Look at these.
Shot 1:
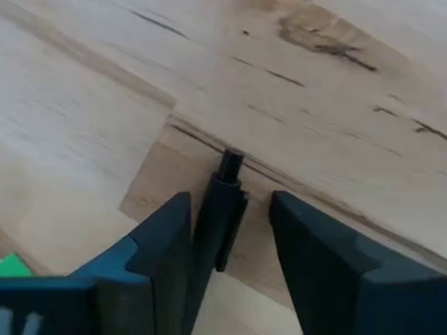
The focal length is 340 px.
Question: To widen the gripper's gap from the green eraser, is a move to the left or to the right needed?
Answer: right

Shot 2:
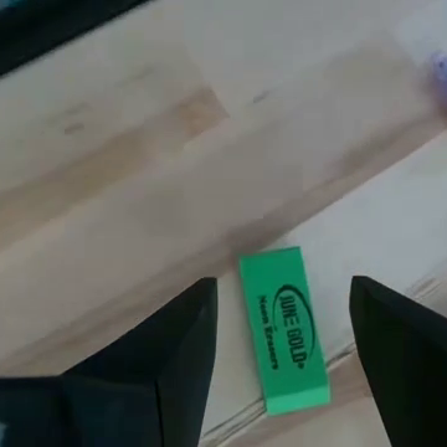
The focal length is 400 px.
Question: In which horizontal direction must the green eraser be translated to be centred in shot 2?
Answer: left

